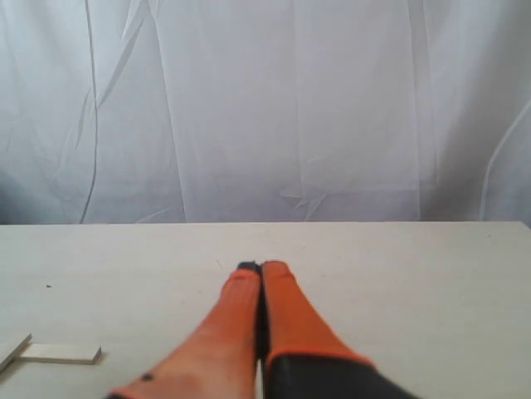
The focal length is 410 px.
Along the gripper's own axes, the stick at pixel (58, 355) is offset from the fingertips by 0.214 m to the left, 0.252 m down and 0.247 m forward.
